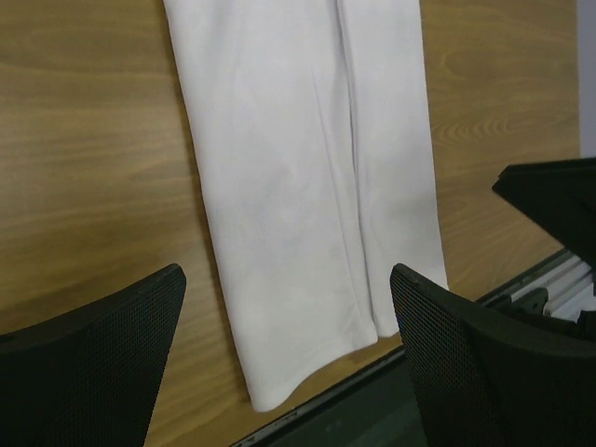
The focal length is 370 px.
the white cloth at pixel (296, 191) distance from lens	25.3 centimeters
